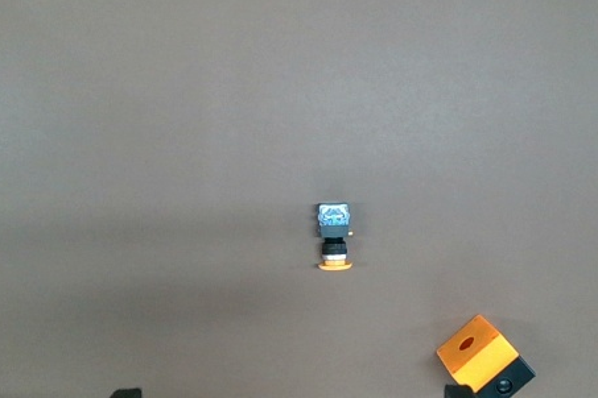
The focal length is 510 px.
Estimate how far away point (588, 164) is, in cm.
60.8
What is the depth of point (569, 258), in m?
0.620
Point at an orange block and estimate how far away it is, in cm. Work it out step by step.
Pixel: (475, 353)
Endpoints: (452, 376), (500, 333)
Span in pixels = √((500 - 452)² + (376 - 333)²) = 64 px
True span ≈ 7.1 cm
Distance from the camera = focal length · true span / span in pixels = 510 · 7.1 / 64 = 56.6 cm
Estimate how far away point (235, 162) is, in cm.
59.4
